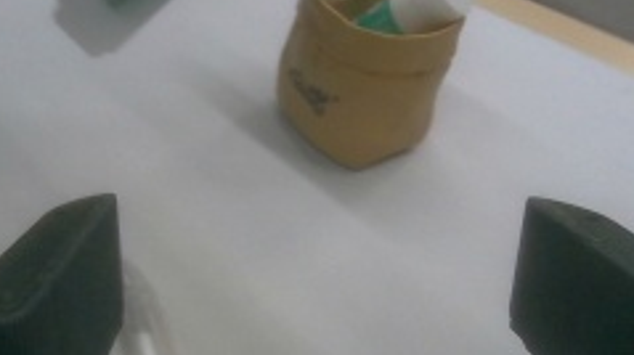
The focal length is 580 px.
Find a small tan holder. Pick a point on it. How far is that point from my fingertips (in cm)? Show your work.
Where the fingertips would meet: at (310, 224), depth ≈ 11.2 cm
Small tan holder: at (362, 78), depth ≈ 25.6 cm
Ahead = object depth − fingertip depth = 25.6 − 11.2 = 14.4 cm
Right of the fingertips ≈ 3.4 cm
Down from the fingertips ≈ -5.7 cm
Total distance = √(ahead² + right² + down²) = √(14.4² + 3.4² + (-5.7)²) = 15.9 cm
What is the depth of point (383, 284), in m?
0.242
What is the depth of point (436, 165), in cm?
30.0
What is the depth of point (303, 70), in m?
0.280
